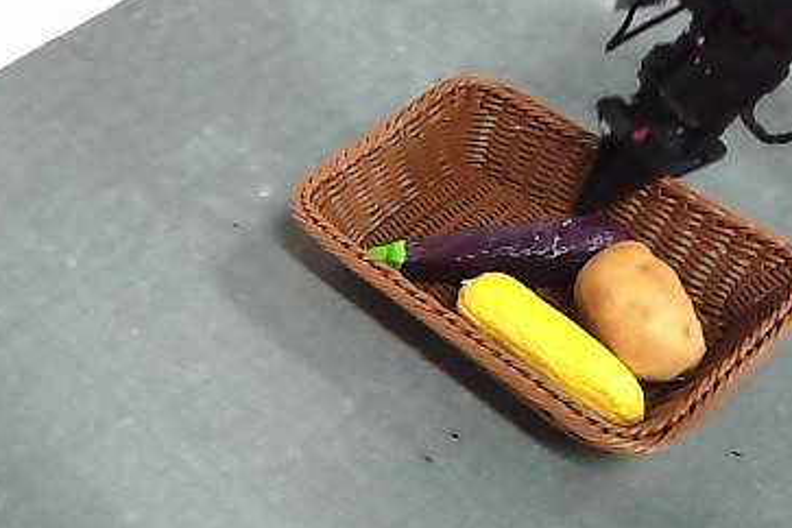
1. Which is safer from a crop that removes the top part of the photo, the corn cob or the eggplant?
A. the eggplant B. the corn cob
B
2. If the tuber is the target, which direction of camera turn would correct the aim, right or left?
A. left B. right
B
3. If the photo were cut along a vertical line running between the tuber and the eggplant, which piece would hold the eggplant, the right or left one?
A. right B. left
B
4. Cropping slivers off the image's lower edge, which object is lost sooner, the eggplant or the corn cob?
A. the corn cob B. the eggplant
A
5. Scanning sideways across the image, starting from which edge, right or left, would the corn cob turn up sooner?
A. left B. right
B
